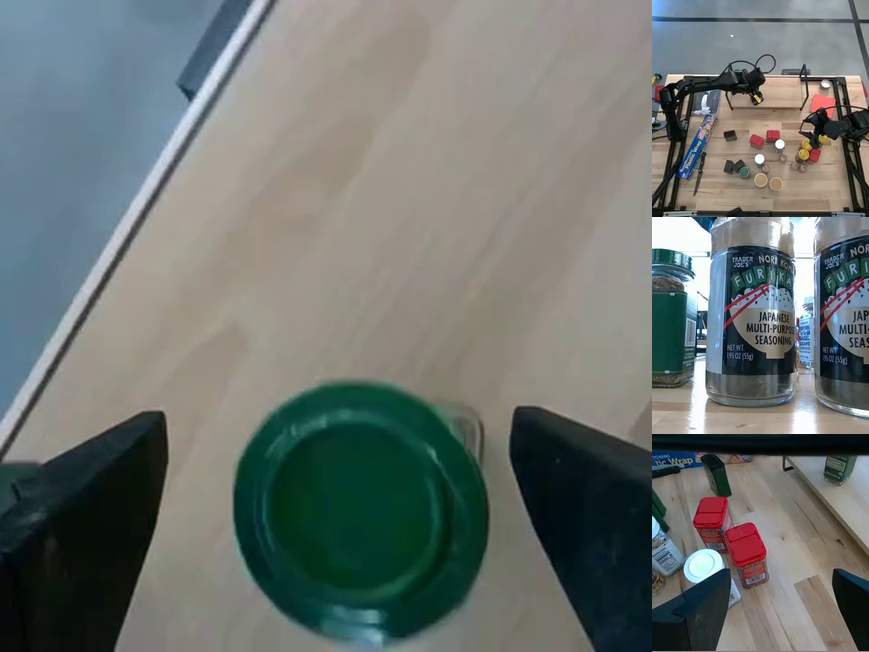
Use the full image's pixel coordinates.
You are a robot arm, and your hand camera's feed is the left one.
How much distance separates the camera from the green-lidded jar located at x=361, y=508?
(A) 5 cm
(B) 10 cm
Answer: (B) 10 cm
